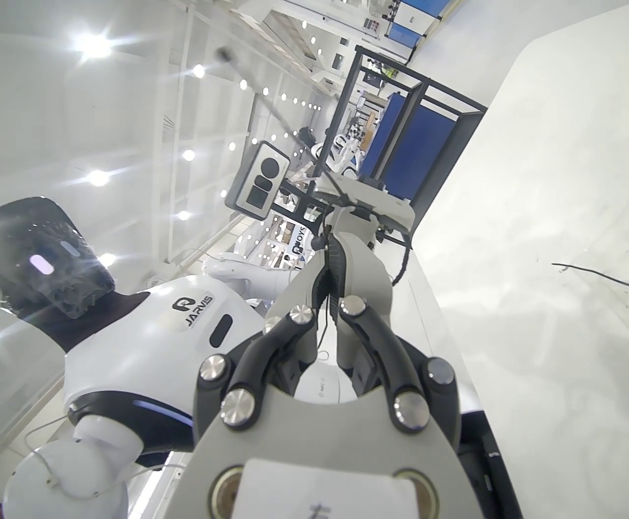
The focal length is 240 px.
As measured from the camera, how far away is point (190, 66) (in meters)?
3.73

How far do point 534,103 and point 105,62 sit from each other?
4229 mm

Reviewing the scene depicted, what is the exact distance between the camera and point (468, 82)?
219.3 centimetres

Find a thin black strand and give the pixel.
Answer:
[607, 276]

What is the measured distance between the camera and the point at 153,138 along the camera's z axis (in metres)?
3.66

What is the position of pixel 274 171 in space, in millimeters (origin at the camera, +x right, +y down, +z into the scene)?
(-37, -78, 228)

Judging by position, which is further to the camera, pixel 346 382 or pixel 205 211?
pixel 205 211

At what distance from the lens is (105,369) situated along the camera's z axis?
32.4 centimetres

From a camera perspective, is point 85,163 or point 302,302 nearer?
point 302,302

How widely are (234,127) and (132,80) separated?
2546 millimetres

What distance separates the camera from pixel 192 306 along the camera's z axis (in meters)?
0.40

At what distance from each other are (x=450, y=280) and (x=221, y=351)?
47.0 centimetres

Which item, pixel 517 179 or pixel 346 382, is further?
pixel 346 382

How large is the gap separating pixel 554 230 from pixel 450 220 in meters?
0.28

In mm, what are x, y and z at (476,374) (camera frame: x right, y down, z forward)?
(250, 187, 348)

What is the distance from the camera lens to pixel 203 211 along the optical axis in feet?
18.32

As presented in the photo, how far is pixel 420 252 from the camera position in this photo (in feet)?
2.19

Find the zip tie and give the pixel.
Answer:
(274,110)

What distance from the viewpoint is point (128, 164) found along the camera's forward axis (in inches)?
136.31
